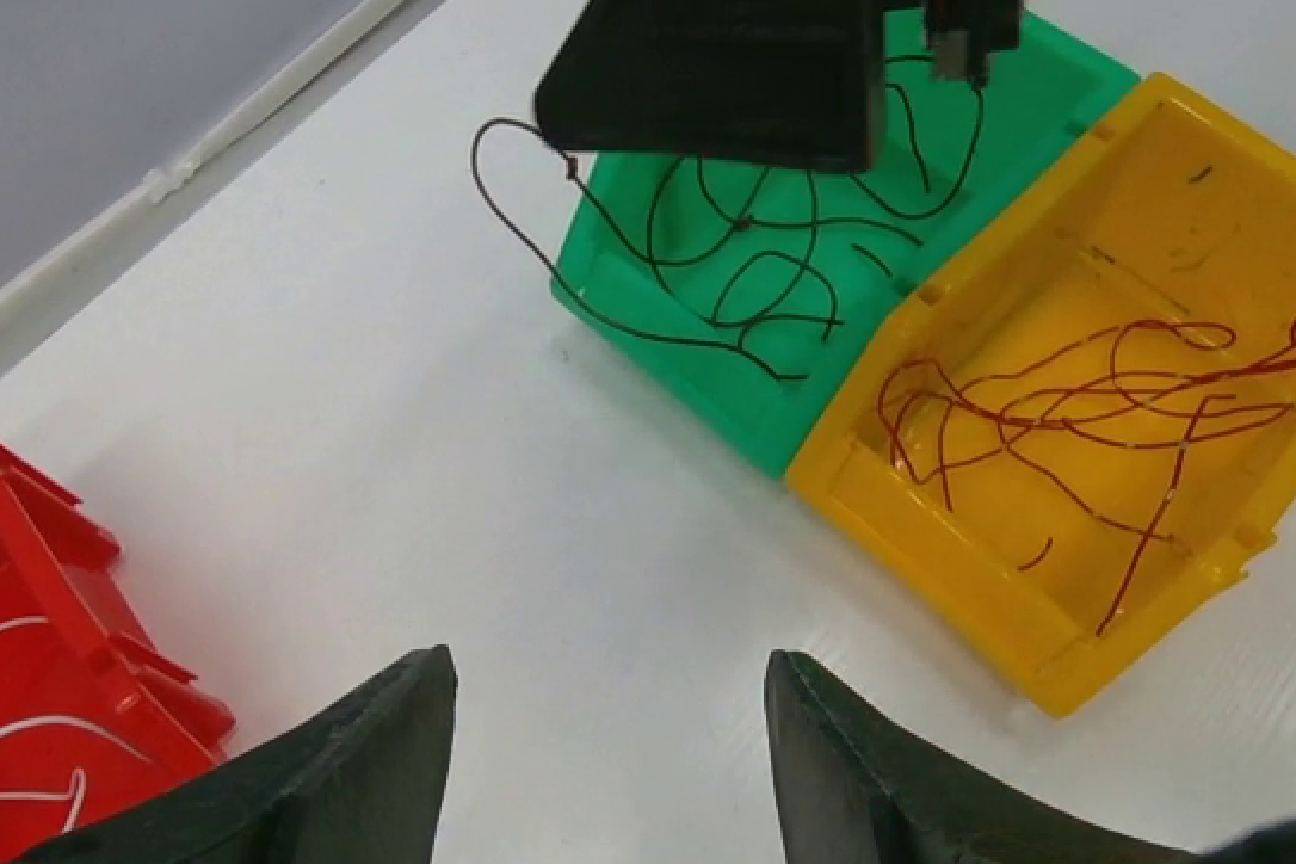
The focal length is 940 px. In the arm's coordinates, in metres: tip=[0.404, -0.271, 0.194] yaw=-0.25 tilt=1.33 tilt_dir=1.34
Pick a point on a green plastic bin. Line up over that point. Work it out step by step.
Green plastic bin: at (1053, 87)
Going straight down, the gripper lands at: (678, 842)
Gap right in the image ~ 0.143 m
Gap up in the image ~ 0.243 m
Image right, in the arm's axes = (cos(yaw), sin(yaw)) = (cos(-0.25), sin(-0.25)) = (0.969, -0.247)
Image up, in the arm's axes = (-sin(yaw), cos(yaw)) = (0.247, 0.969)
Move = gap right * image right + gap up * image up = 0.143 * (0.969, -0.247) + 0.243 * (0.247, 0.969) = (0.199, 0.200) m
Target = tip + move = (0.404, -0.271) + (0.199, 0.200) = (0.603, -0.071) m
Distance to move = sqrt(0.199**2 + 0.200**2) = 0.282 m
Lined up to begin with (within 0.02 m)? 0.282 >= 0.02, so no
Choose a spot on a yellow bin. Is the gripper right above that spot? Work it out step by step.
Yellow bin: at (1118, 366)
Going straight down, the gripper lands at: (678, 842)
Gap right in the image ~ 0.174 m
Gap up in the image ~ 0.171 m
Image right, in the arm's axes = (cos(yaw), sin(yaw)) = (cos(-0.25), sin(-0.25)) = (0.969, -0.247)
Image up, in the arm's axes = (-sin(yaw), cos(yaw)) = (0.247, 0.969)
Move = gap right * image right + gap up * image up = 0.174 * (0.969, -0.247) + 0.171 * (0.247, 0.969) = (0.211, 0.123) m
Target = tip + move = (0.404, -0.271) + (0.211, 0.123) = (0.615, -0.148) m
Distance to move = sqrt(0.211**2 + 0.123**2) = 0.244 m
Lined up (within 0.02 m)? 0.244 >= 0.02, so no
